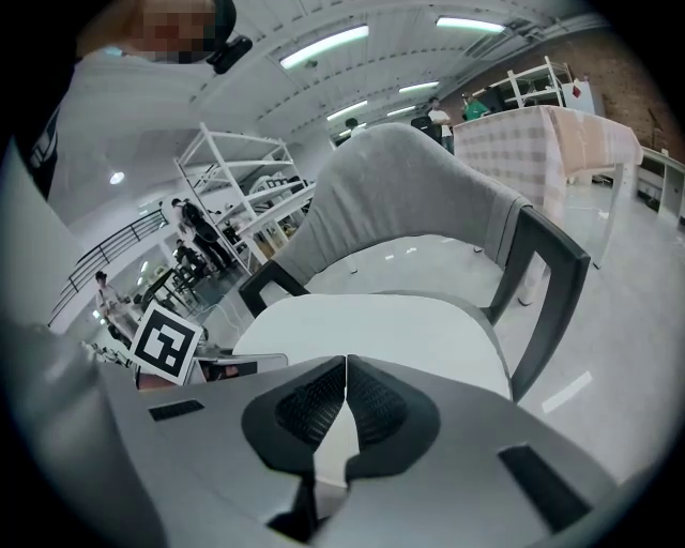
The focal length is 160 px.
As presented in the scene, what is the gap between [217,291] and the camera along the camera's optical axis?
1.853 metres

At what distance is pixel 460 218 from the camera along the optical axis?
10.27 inches

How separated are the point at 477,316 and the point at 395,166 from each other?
0.355 metres

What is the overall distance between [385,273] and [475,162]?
3.042 feet

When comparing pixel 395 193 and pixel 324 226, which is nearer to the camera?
pixel 395 193

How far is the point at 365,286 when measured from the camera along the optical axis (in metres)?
1.240

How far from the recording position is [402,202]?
343mm

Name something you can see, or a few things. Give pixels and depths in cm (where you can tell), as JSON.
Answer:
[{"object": "cushion", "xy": [375, 326]}, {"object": "chair", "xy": [416, 193], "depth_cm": 30.9}]

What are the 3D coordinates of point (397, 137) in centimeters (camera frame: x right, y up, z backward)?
(10.9, 29.3, -27.3)

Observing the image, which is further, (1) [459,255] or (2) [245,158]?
(2) [245,158]

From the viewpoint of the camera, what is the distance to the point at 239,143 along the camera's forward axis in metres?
1.655

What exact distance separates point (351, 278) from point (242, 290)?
1.111 metres

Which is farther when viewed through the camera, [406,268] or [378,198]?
[406,268]

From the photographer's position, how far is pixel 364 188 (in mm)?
374

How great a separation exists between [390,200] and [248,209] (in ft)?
5.651

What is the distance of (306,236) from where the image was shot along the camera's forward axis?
1.377ft

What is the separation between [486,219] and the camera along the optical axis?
20.4 centimetres

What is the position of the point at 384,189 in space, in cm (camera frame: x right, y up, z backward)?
(9.2, 20.4, -35.2)
